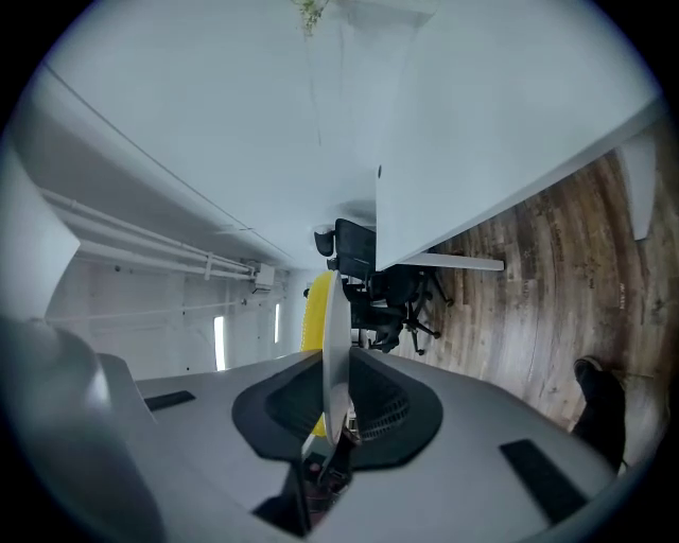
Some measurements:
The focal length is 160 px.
The photo places the spot at [385, 232] at a depth of sixty-five centimetres.
Looking through the camera, the spot at [459, 234] is about one hundred fourteen centimetres away.
The range from the camera to the spot at [399, 241] is forty-eight centimetres.
Of the spot at [295, 288] and the spot at [317, 209], nearest the camera position is the spot at [317, 209].
Out of the spot at [283, 334] and the spot at [274, 146], closest to the camera is the spot at [274, 146].
